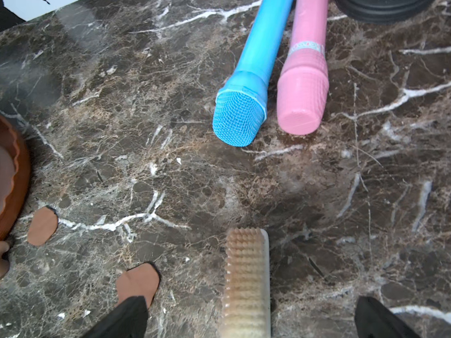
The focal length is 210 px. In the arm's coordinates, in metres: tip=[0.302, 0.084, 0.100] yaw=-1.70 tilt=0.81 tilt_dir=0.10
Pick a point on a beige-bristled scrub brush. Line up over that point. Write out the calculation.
Beige-bristled scrub brush: at (246, 284)
Going straight down, the gripper lands at: (274, 284)
Gap right in the image ≈ -0.023 m
Gap up in the image ≈ 0.000 m
Image right, in the arm's axes = (cos(yaw), sin(yaw)) = (cos(-1.70), sin(-1.70)) = (-0.129, -0.992)
Image up, in the arm's axes = (-sin(yaw), cos(yaw)) = (0.992, -0.129)
Move = gap right × image right + gap up × image up = -0.023 × (-0.129, -0.992) + 0.000 × (0.992, -0.129) = (0.003, 0.023) m
New position = tip + move = (0.302, 0.084) + (0.003, 0.023) = (0.305, 0.107) m
Distance to move = √(0.003² + 0.023²) = 0.023 m
Lined up to begin with (within 0.02 m)? 0.023 ≥ 0.02, so no
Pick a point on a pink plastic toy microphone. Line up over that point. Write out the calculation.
Pink plastic toy microphone: at (306, 60)
Going straight down, the gripper lands at: (274, 284)
Gap right in the image ≈ 0.038 m
Gap up in the image ≈ 0.167 m
Image right, in the arm's axes = (cos(yaw), sin(yaw)) = (cos(-1.70), sin(-1.70)) = (-0.129, -0.992)
Image up, in the arm's axes = (-sin(yaw), cos(yaw)) = (0.992, -0.129)
Move = gap right × image right + gap up × image up = 0.038 × (-0.129, -0.992) + 0.167 × (0.992, -0.129) = (0.161, -0.059) m
New position = tip + move = (0.302, 0.084) + (0.161, -0.059) = (0.463, 0.025) m
Distance to move = √(0.161² + (-0.059)²) = 0.171 m
Lined up to begin with (within 0.02 m)? 0.171 ≥ 0.02, so no
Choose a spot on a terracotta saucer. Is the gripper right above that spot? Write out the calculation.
Terracotta saucer: at (15, 184)
Going straight down, the gripper lands at: (274, 284)
Gap right in the image ≈ -0.295 m
Gap up in the image ≈ 0.093 m
Image right, in the arm's axes = (cos(yaw), sin(yaw)) = (cos(-1.70), sin(-1.70)) = (-0.129, -0.992)
Image up, in the arm's axes = (-sin(yaw), cos(yaw)) = (0.992, -0.129)
Move = gap right × image right + gap up × image up = -0.295 × (-0.129, -0.992) + 0.093 × (0.992, -0.129) = (0.130, 0.281) m
New position = tip + move = (0.302, 0.084) + (0.130, 0.281) = (0.432, 0.365) m
Distance to move = √(0.130² + 0.281²) = 0.310 m
Lined up (within 0.02 m)? 0.310 ≥ 0.02, so no
